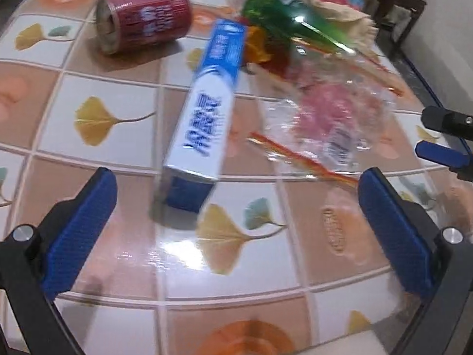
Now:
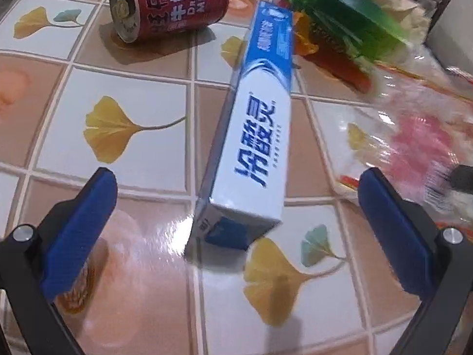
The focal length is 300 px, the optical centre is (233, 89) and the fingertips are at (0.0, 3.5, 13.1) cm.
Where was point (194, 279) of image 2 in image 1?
[156, 233]
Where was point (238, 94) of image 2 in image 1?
[192, 92]
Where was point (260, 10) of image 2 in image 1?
[217, 26]
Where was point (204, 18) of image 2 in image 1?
[173, 33]
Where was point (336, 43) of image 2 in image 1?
[287, 52]
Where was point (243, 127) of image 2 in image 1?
[193, 115]
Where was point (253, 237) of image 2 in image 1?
[201, 199]
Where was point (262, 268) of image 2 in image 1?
[212, 228]
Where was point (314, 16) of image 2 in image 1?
[267, 29]
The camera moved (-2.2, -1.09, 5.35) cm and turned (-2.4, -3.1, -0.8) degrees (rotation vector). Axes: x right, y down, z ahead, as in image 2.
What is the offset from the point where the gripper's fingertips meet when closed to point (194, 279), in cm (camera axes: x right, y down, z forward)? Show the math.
Same point in image 1: (156, 233)
Lens distortion: too large to triangulate
Depth ≈ 13.3 cm
Right of the camera ≈ -2.1 cm
Down from the camera ≈ 9.9 cm
Offset = (right, down, depth) − fingertips = (-2.1, 9.9, 13.3) − (0.0, 3.5, 13.1) = (-2.1, 6.4, 0.2) cm
If I closed now, would that point be between the fingertips? no
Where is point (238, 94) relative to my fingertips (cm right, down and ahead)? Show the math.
Same point in image 1: (192, 92)
Lens distortion: small
Without the rotation = (192, 92) rotated by (2.4, 3.1, 0.8) degrees = (208, 79)
Shift in x = 208 − 238 = -30 px
Pixels from centre = 208 − 233 = -25 px
Depth = (focal length × move right − pixels from centre × move ahead) / shift = (300 × (-2.2) − (-25) × 5.35) / (-30) = (-660 − (-133.75)) / (-30) = -526.25 / (-30) = 17.5 cm
Right of the camera = (x − centre x) × depth / focal length = (238 − 233) × 17.5 / 300 = 0.3 cm
Down from the camera = (y − centre y) × depth / focal length = (94 − 89) × 17.5 / 300 = 0.3 cm
Offset = (right, down, depth) − fingertips = (0.3, 0.3, 17.5) − (0.0, 3.5, 13.1) = (0.3, -3.2, 4.4) cm
If I closed now, would that point be between the fingertips? no
